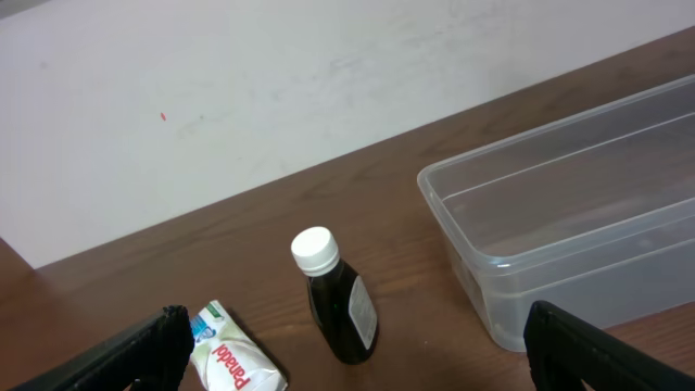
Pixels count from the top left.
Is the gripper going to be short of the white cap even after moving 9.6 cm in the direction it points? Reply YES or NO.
YES.
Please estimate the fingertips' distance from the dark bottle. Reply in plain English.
Around 16.1 cm, I'd say.
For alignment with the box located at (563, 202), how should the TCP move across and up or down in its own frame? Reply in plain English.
You'd move 20.5 cm right and 8.1 cm down.
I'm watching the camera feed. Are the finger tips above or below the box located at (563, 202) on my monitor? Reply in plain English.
In the picture, the finger tips are below the box located at (563, 202).
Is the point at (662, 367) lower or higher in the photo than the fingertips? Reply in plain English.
In the photo, the point at (662, 367) appears lower than the fingertips.
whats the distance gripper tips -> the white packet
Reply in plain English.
It measures 22.5 cm.
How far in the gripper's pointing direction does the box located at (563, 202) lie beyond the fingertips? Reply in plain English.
About 22.9 cm along the axis.
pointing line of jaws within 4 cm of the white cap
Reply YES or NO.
NO.
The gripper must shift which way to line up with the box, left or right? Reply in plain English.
Right for the box.
